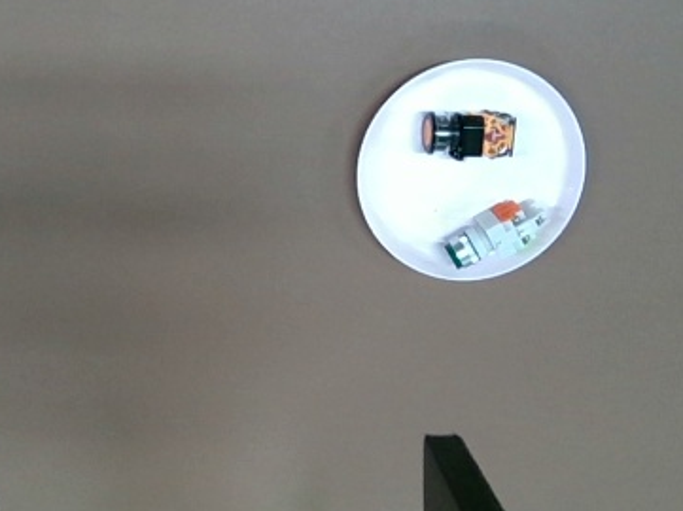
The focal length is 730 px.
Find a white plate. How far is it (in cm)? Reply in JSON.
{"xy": [417, 195], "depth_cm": 61.0}
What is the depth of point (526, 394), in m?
0.658
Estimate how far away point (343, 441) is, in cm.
67.4
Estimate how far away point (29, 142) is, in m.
0.613
